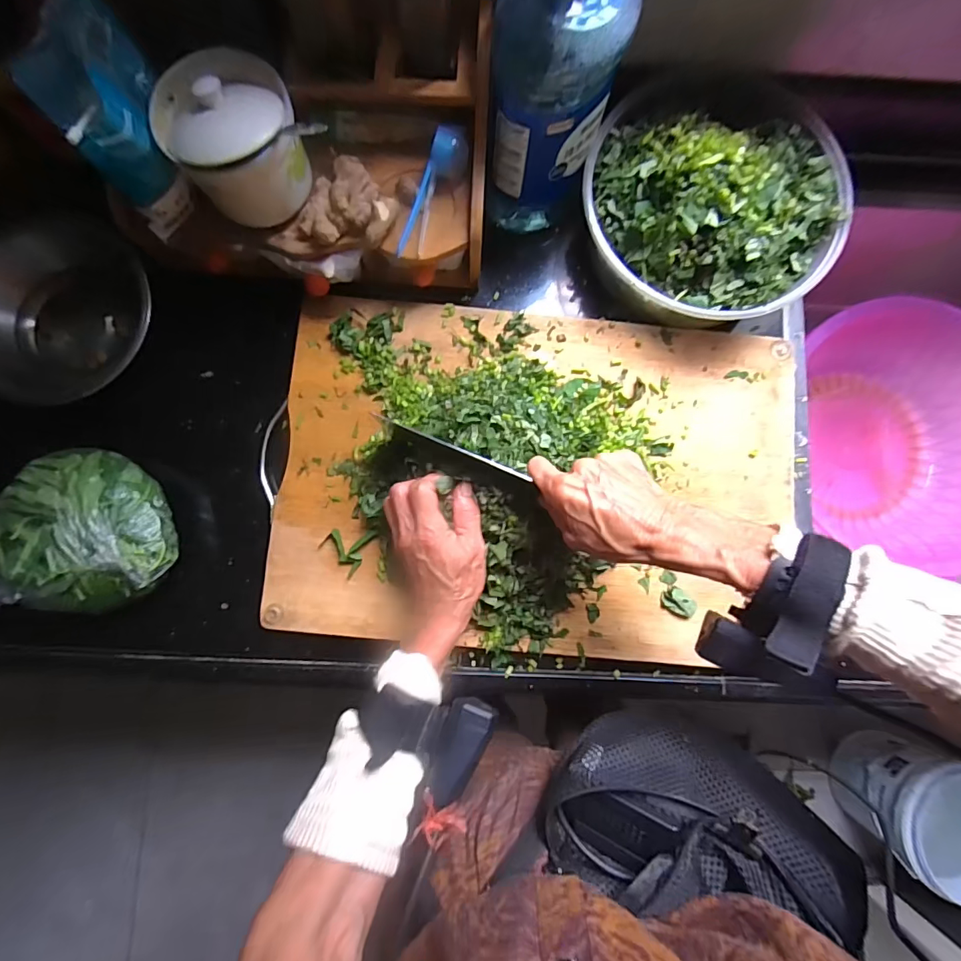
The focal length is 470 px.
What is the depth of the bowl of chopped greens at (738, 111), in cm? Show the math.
Opposite edges: (581, 201), (854, 201)
Physical size across the view ≈ 25.4 cm
Size in the image = 854 - 581 = 273 px
Distance from the camera = focal length × physical size / size in the image = 470 × 25.4 / 273 = 43.7 cm
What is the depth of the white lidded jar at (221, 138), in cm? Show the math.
Opposite edges: (168, 67), (302, 207)
Physical size across the view ≈ 15.2 cm
Size in the image = √((302 - 168)² + (207 - 67)²) = 194 px
Distance from the camera = focal length × physical size / size in the image = 470 × 15.2 / 194 = 36.8 cm
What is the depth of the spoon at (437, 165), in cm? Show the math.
Opposite edges: (445, 124), (401, 257)
Physical size across the view ≈ 12.0 cm
Size in the image = √((445 - 401)² + (257 - 124)²) = 140 px
Distance from the camera = focal length × physical size / size in the image = 470 × 12.0 / 140 = 40.3 cm
